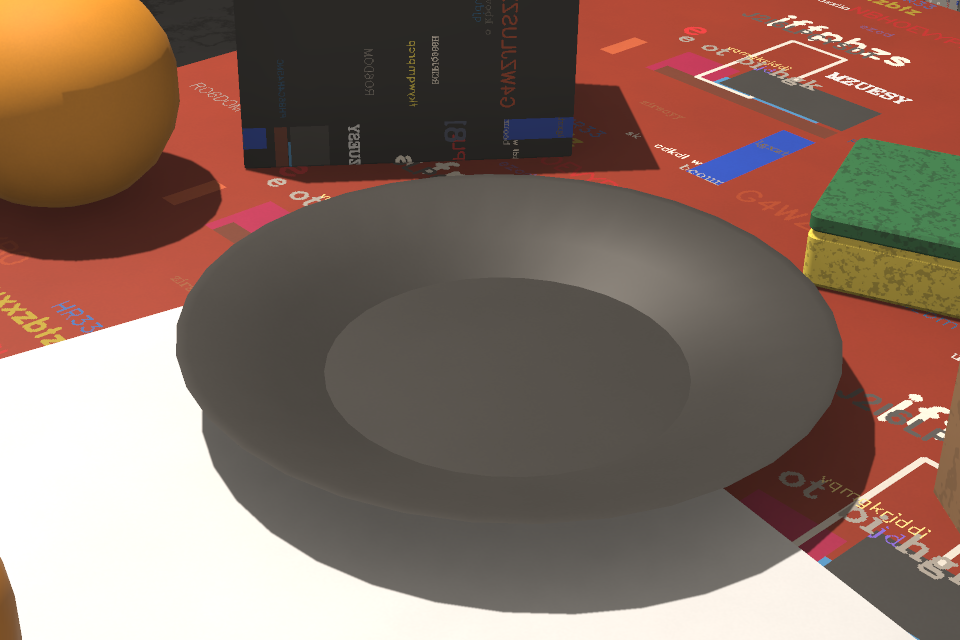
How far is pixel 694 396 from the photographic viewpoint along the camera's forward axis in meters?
0.419

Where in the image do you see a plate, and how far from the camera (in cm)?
[509,349], 43.9 cm

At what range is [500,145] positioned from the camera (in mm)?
551

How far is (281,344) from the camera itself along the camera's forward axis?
1.408 feet

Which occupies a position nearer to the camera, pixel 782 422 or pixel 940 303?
pixel 782 422

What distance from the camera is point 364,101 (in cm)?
53.7

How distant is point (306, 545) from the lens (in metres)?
0.372

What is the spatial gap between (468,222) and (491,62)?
0.077 metres

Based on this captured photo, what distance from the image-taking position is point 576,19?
0.531m

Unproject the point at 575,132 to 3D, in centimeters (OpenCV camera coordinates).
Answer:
(3.4, -6.7, 57.5)

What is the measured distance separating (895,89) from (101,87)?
305 millimetres

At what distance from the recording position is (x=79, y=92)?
1.559ft

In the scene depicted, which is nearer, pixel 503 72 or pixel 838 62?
pixel 503 72

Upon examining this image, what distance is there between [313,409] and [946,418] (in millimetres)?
166

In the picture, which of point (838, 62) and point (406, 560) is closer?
point (406, 560)

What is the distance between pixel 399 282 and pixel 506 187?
0.167 feet

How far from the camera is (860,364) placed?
44.5 cm

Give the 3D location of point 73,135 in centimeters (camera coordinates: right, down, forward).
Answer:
(-12.2, -5.5, 47.9)
